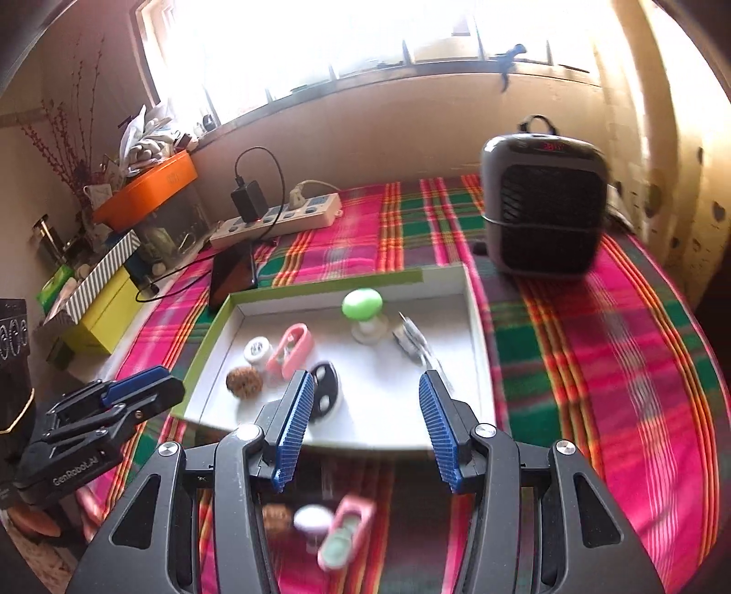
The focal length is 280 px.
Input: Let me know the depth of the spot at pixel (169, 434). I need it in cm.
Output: 21.0 cm
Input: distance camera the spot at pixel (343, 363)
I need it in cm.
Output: 22.6 cm
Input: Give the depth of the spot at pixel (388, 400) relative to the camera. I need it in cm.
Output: 19.3 cm
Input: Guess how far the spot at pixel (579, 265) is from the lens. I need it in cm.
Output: 19.5 cm
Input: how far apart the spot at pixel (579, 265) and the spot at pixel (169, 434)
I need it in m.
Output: 0.421 m
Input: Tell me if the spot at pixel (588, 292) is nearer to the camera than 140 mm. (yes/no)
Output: No
